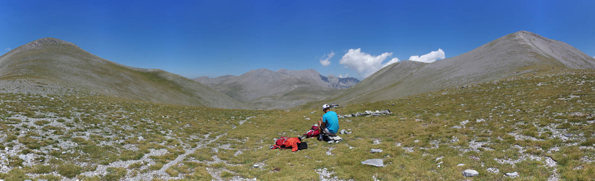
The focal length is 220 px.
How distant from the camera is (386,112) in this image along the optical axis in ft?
104

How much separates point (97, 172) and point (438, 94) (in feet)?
173

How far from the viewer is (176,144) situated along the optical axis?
20.1 meters

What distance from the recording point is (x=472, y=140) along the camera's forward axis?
16094mm

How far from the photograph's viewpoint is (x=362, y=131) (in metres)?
22.9

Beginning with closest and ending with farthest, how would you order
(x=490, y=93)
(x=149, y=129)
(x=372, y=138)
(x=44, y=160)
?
(x=44, y=160)
(x=372, y=138)
(x=149, y=129)
(x=490, y=93)

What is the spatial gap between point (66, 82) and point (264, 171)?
71.7 m

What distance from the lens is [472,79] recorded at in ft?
232

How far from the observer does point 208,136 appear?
80.3ft

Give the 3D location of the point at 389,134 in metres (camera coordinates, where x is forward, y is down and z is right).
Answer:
(20.44, 4.14, 8.69)

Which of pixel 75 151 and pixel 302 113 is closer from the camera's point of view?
pixel 75 151

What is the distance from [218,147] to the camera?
800 inches

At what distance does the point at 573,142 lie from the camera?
12.6 metres

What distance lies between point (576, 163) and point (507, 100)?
73.9 ft

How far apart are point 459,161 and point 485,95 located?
97.0 ft

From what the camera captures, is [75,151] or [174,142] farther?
[174,142]

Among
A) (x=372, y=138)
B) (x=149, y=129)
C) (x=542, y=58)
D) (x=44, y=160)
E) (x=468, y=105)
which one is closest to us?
(x=44, y=160)

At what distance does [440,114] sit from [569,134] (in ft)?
45.2

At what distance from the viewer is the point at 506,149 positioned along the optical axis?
13.3 m

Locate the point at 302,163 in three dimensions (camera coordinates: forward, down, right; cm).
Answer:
(1466, 494, 31)

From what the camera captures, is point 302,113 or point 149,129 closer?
point 149,129

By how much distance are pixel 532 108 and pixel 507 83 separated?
24.9 metres

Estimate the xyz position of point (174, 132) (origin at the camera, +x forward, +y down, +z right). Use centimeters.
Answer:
(2466, 478, -1403)
